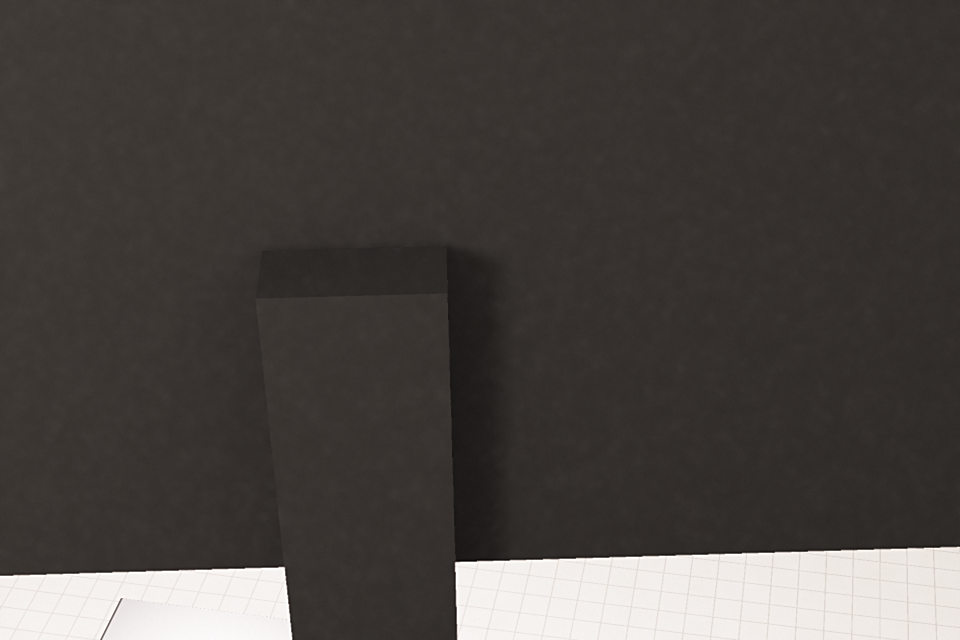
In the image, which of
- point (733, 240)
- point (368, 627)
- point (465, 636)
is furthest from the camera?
point (465, 636)

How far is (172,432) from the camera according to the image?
0.56 meters

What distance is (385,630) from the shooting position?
57.6 centimetres

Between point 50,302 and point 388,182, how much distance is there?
0.11 meters

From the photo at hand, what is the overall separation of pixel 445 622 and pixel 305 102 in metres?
0.19

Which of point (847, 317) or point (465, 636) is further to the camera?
point (465, 636)

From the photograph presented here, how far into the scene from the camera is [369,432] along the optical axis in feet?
1.73

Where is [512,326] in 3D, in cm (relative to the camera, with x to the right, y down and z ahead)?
(1.0, 0.2, 53.8)

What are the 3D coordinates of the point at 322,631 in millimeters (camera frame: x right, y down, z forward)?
(-52, 103, 575)

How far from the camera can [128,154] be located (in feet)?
1.64

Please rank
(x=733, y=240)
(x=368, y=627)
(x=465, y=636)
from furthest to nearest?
(x=465, y=636) → (x=368, y=627) → (x=733, y=240)

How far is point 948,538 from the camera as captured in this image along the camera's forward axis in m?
0.59

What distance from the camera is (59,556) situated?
588 mm

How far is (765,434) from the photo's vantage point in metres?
0.57

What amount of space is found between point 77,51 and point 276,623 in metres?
0.37

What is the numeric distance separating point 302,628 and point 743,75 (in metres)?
0.23

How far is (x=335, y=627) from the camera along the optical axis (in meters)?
0.57

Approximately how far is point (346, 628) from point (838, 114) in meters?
0.23

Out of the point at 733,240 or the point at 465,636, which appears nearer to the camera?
the point at 733,240

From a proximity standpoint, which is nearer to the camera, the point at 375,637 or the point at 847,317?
the point at 847,317

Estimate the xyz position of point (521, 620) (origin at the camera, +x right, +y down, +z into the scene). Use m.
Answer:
(0.045, 0.325, 1.877)

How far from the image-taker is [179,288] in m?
0.53

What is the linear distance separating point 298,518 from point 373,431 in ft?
0.14
